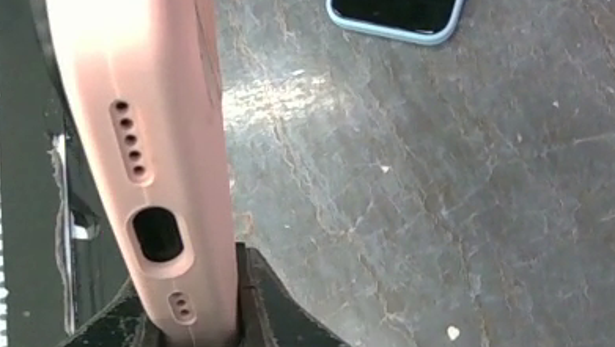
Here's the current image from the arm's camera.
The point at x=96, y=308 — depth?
42 cm.
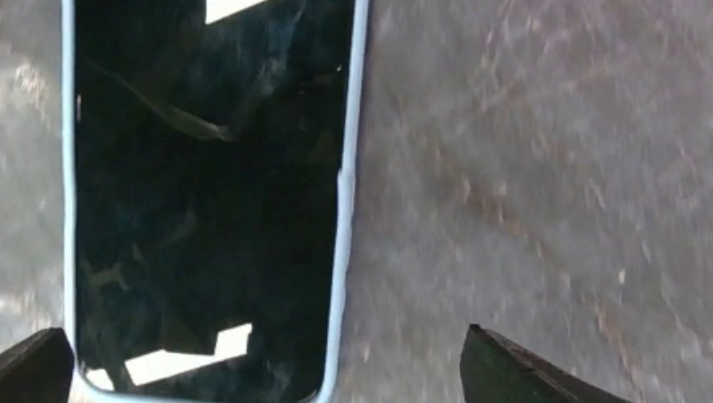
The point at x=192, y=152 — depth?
18 cm.
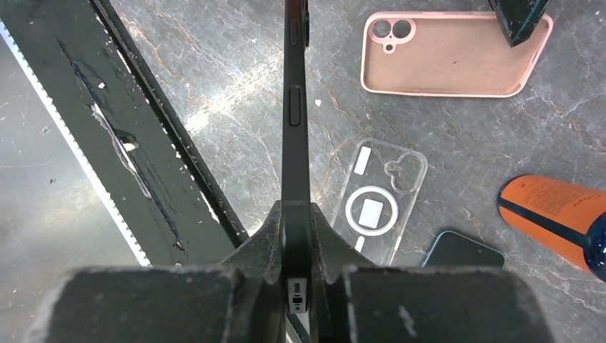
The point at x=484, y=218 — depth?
32 cm.
